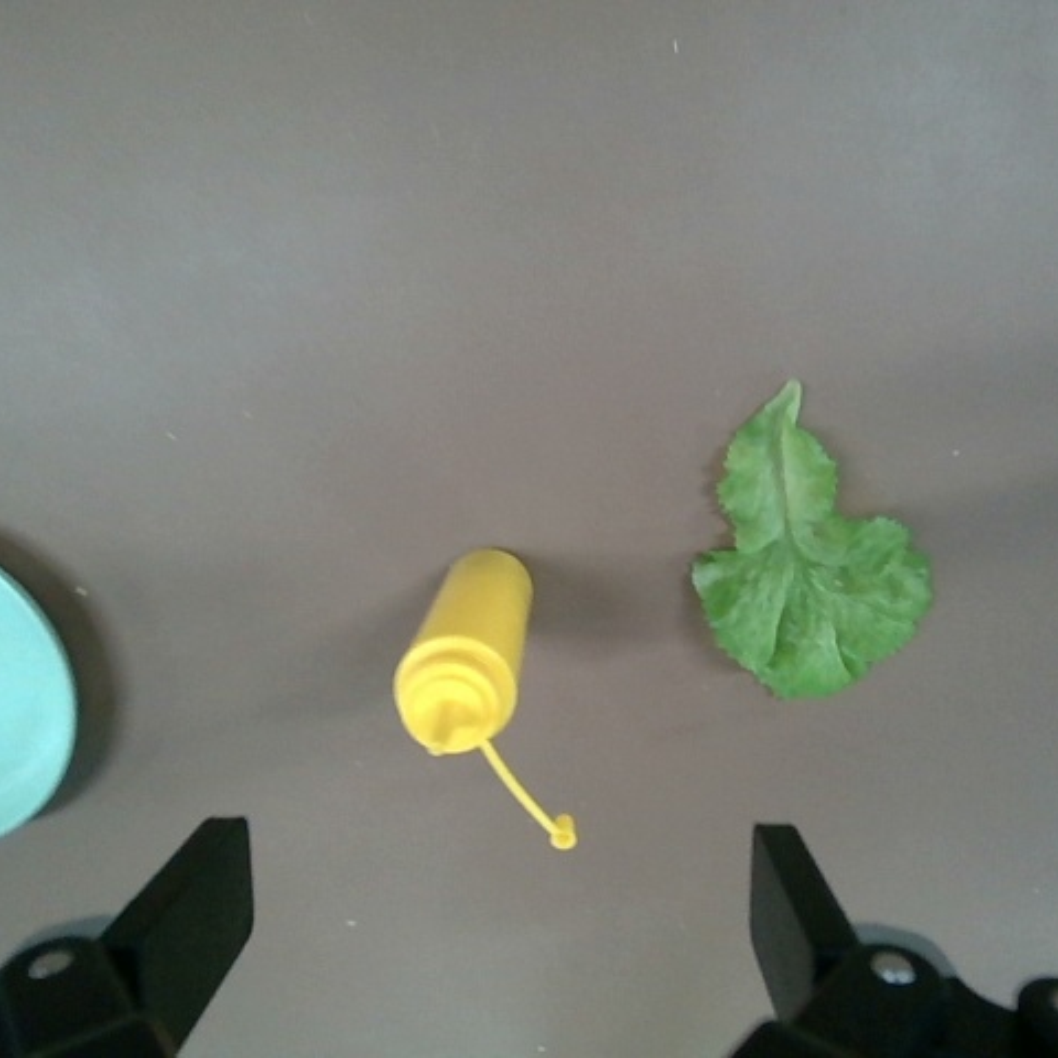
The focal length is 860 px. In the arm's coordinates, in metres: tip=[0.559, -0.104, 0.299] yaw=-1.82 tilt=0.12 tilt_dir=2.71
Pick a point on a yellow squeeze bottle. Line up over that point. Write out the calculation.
Yellow squeeze bottle: at (459, 671)
Going straight down, the gripper lands at: (551, 513)
Gap right in the image ≈ -0.031 m
Gap up in the image ≈ -0.031 m
Image right, in the arm's axes = (cos(yaw), sin(yaw)) = (cos(-1.82), sin(-1.82)) = (-0.247, -0.969)
Image up, in the arm's axes = (-sin(yaw), cos(yaw)) = (0.969, -0.247)
Move = gap right · image right + gap up · image up = -0.031 · (-0.247, -0.969) + (-0.031) · (0.969, -0.247) = (-0.022, 0.038) m
New position = tip + move = (0.559, -0.104) + (-0.022, 0.038) = (0.537, -0.066) m
Distance to move = √((-0.022)² + 0.038²) = 0.044 m
Already lined up (within 0.02 m)? 0.044 ≥ 0.02, so no
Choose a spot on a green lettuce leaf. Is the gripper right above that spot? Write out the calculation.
Green lettuce leaf: at (816, 594)
Going straight down, the gripper lands at: (551, 513)
Gap right in the image ≈ 0.141 m
Gap up in the image ≈ -0.043 m
Image right, in the arm's axes = (cos(yaw), sin(yaw)) = (cos(-1.82), sin(-1.82)) = (-0.247, -0.969)
Image up, in the arm's axes = (-sin(yaw), cos(yaw)) = (0.969, -0.247)
Move = gap right · image right + gap up · image up = 0.141 · (-0.247, -0.969) + (-0.043) · (0.969, -0.247) = (-0.076, -0.126) m
New position = tip + move = (0.559, -0.104) + (-0.076, -0.126) = (0.483, -0.230) m
Distance to move = √((-0.076)² + (-0.126)²) = 0.147 m
Lined up (within 0.02 m)? 0.147 ≥ 0.02, so no
